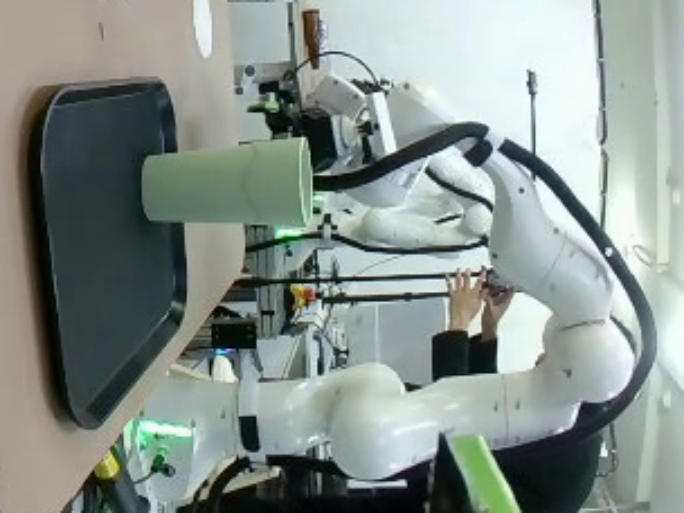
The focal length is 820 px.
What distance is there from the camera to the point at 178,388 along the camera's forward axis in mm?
1168

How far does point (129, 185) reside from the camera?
73.0cm

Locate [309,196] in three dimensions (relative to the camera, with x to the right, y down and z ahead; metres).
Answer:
(-0.030, -0.056, 0.774)

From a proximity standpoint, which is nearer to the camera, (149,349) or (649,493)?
(149,349)

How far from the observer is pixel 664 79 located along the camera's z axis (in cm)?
393.5

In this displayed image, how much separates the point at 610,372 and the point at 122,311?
0.69 metres

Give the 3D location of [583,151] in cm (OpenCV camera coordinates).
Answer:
(118.7, -48.7, 384.9)

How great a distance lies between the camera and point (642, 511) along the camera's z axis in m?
4.46

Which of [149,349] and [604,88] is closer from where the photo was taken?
[149,349]

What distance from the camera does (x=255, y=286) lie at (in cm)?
274.2

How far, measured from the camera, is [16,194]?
0.51m

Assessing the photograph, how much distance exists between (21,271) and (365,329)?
2426 mm

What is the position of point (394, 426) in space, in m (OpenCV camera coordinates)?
(0.074, 0.229, 1.088)

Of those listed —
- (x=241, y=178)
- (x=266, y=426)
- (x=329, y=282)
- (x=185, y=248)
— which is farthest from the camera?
(x=329, y=282)

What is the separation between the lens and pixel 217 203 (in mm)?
752

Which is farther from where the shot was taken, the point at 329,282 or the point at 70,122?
the point at 329,282

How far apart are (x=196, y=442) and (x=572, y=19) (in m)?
3.15

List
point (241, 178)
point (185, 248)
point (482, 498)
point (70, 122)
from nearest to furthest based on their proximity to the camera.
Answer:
1. point (482, 498)
2. point (70, 122)
3. point (241, 178)
4. point (185, 248)

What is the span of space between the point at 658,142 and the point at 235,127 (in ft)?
11.24

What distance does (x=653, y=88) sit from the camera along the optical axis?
4.02 meters

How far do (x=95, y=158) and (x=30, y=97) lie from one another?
124 mm

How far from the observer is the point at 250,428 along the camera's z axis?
1.15 metres

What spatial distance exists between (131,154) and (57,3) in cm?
19.7
